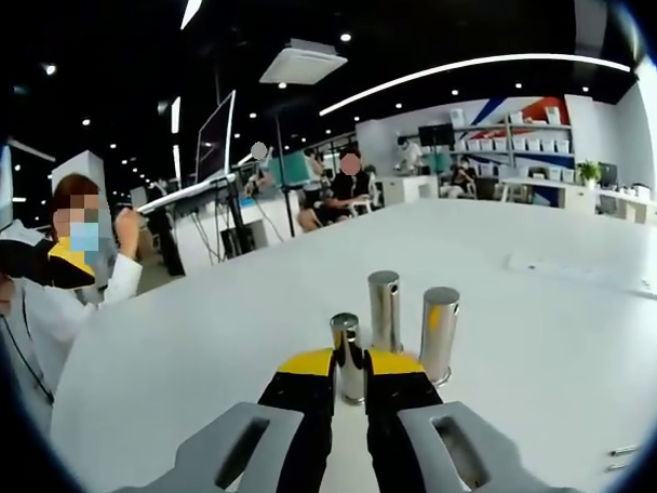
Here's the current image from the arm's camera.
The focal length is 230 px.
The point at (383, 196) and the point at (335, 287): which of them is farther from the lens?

point at (383, 196)

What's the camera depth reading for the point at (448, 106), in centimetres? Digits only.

402

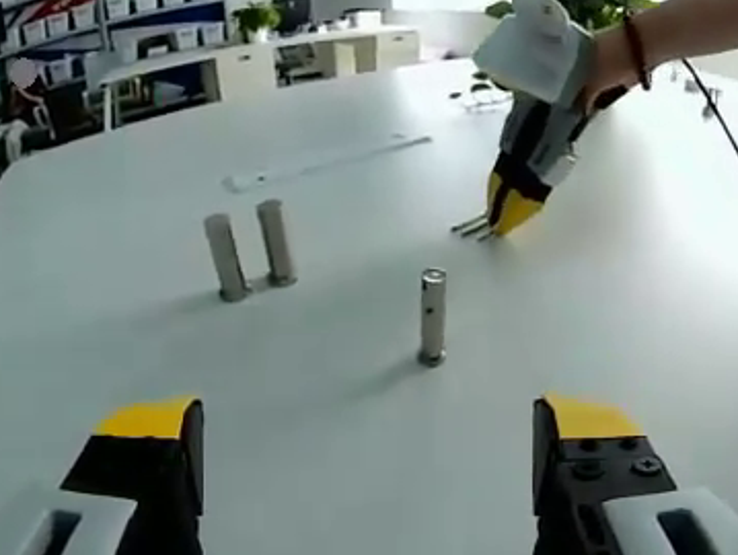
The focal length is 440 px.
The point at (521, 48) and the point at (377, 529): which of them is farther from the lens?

point at (521, 48)

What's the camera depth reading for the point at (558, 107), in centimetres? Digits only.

29

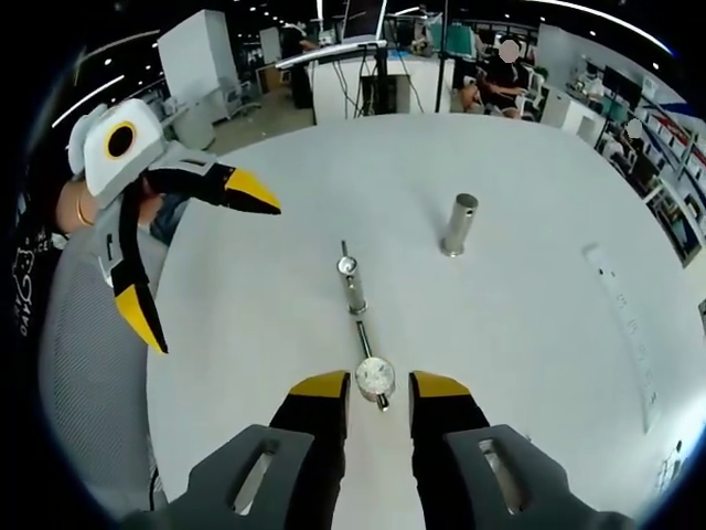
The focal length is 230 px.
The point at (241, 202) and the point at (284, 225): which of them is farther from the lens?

point at (284, 225)

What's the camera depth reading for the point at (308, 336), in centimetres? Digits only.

19

